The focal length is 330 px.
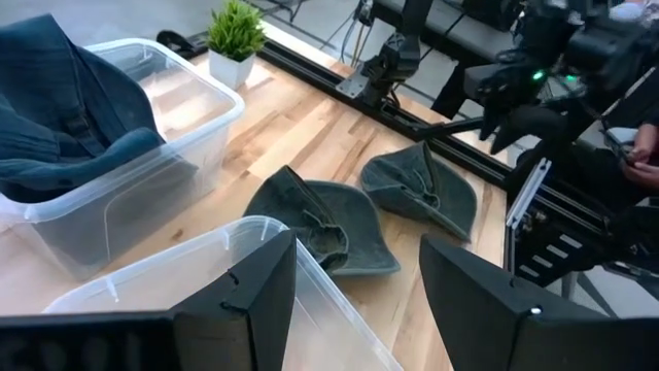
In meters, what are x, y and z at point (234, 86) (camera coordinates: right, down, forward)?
(-0.201, -0.210, 0.679)

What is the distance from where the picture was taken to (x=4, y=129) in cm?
27.2

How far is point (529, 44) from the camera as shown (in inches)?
17.65

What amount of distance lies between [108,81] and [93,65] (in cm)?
2.6

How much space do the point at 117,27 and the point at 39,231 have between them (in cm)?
250.3

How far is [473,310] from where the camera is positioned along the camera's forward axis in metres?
0.07

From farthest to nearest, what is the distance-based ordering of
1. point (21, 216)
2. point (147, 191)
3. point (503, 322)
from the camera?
point (147, 191) → point (21, 216) → point (503, 322)

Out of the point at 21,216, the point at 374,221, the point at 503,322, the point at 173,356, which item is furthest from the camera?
the point at 374,221

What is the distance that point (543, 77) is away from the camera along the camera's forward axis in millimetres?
459

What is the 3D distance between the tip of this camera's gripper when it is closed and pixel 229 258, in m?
0.23

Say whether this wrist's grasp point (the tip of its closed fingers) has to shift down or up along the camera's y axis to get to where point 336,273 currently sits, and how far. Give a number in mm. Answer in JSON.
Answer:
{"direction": "down", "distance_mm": 81}

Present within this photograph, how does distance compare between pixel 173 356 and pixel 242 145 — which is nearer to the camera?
pixel 173 356

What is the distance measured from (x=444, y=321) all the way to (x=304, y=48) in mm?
928

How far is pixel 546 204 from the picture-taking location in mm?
708

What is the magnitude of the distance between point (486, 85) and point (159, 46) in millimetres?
452

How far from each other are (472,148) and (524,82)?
1.010 ft

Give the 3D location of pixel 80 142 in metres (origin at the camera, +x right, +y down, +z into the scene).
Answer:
(-0.281, -0.052, 0.369)

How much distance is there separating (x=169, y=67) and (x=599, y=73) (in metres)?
0.55

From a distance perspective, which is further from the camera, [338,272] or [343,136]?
[343,136]

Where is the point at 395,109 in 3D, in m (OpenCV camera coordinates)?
(0.150, -0.187, 0.789)

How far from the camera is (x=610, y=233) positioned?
2.309 feet

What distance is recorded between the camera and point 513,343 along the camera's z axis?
6.1 cm

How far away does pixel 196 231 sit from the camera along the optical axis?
44.1cm

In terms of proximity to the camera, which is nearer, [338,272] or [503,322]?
[503,322]

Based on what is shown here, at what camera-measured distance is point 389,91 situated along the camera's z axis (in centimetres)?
74.3

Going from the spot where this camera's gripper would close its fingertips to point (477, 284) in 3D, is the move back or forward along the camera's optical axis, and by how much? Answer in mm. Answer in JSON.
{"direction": "back", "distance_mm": 38}

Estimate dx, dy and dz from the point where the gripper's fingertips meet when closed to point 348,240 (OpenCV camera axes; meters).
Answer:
(0.013, 0.056, 0.374)
